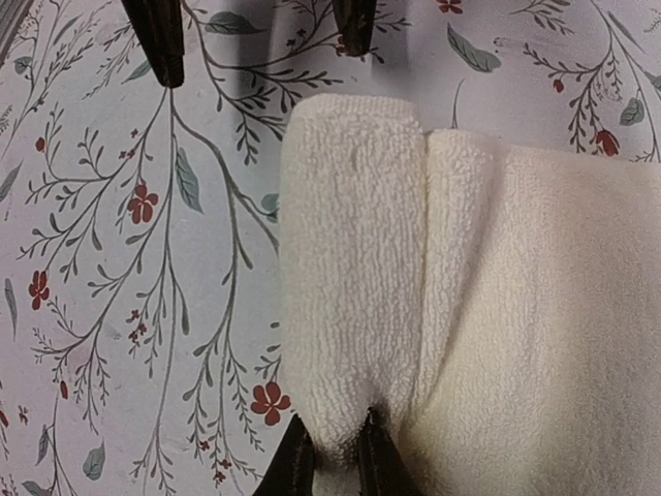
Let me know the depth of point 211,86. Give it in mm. 128
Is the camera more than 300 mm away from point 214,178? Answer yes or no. no
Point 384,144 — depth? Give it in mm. 87
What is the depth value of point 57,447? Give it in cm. 11.3
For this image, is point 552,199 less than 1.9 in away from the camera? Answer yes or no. no
